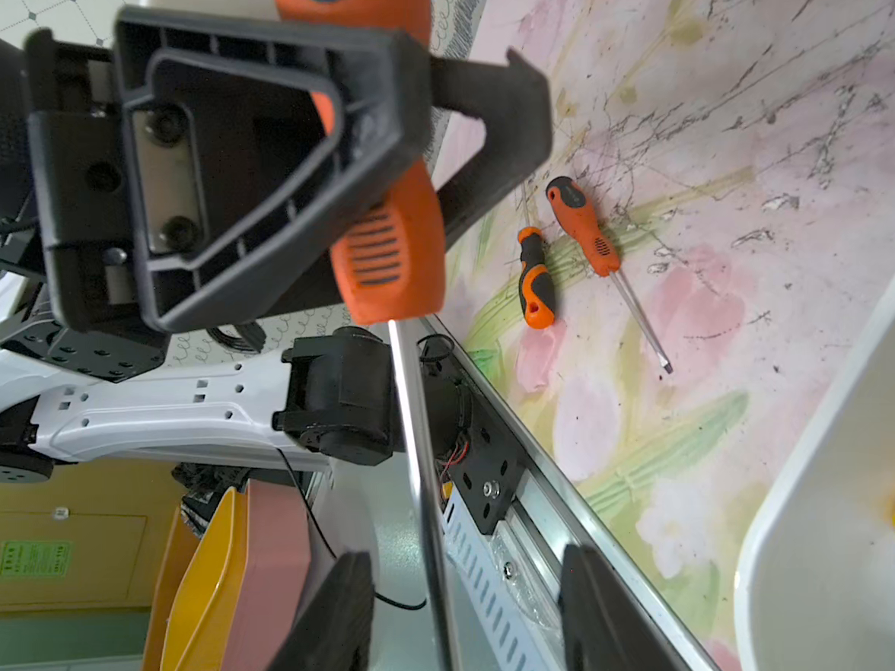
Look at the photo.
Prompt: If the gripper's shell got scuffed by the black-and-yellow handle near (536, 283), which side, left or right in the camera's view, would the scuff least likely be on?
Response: left

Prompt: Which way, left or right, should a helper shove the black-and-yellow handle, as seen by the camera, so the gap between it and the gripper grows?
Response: right

